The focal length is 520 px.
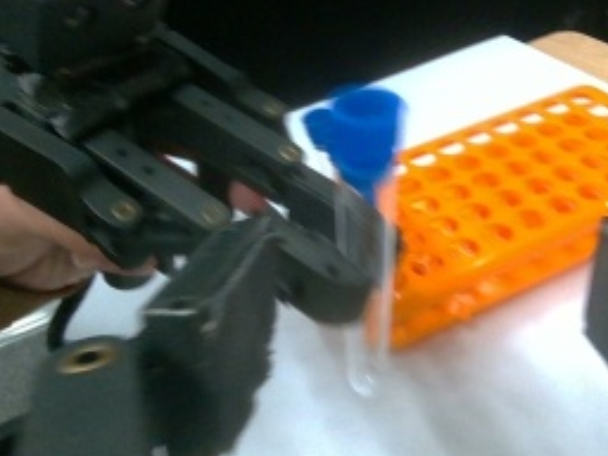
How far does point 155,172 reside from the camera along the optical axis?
15.3 cm

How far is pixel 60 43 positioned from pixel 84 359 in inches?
4.98

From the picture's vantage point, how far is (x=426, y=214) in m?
0.308

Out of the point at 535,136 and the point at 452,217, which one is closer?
the point at 452,217

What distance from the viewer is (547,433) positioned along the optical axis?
0.237 m

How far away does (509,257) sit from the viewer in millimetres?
270

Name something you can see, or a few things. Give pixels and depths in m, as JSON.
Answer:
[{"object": "orange rack", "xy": [545, 200], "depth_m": 0.288}]

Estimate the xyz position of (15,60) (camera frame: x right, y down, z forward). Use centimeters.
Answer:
(-8.8, -5.2, 17.4)

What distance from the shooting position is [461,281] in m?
0.266

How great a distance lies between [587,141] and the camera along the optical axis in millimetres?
320

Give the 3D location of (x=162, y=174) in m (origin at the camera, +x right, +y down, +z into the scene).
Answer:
(-0.039, -0.015, 0.152)

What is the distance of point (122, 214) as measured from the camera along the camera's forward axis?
141 millimetres

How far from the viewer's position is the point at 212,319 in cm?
7.3

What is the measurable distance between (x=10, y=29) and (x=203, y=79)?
0.185 ft

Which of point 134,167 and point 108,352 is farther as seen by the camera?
point 134,167

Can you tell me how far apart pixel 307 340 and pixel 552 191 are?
0.174 metres

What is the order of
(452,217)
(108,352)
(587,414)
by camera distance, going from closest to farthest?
(108,352) → (587,414) → (452,217)

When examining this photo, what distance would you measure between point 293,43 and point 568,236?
844 mm
